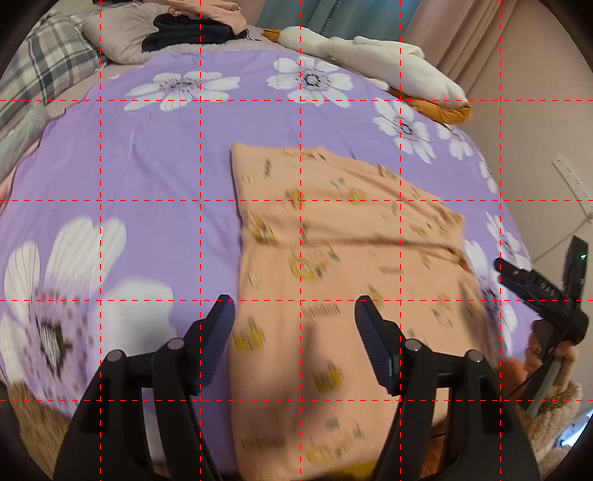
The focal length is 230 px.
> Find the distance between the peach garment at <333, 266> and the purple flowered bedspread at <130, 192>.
About 21.7 cm
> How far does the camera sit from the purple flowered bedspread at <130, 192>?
About 18.1 cm
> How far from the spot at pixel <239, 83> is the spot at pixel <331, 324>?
About 51.4 cm
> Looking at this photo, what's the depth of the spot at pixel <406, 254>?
About 25.5 cm
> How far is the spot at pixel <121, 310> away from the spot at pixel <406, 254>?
About 29.5 cm
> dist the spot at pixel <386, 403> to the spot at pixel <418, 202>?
About 28.6 cm
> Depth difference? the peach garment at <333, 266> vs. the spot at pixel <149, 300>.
About 7.0 cm
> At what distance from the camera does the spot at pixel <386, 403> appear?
About 14.5 cm
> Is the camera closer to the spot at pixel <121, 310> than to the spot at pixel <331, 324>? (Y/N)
Y
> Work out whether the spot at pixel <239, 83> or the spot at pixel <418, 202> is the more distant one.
The spot at pixel <239, 83>
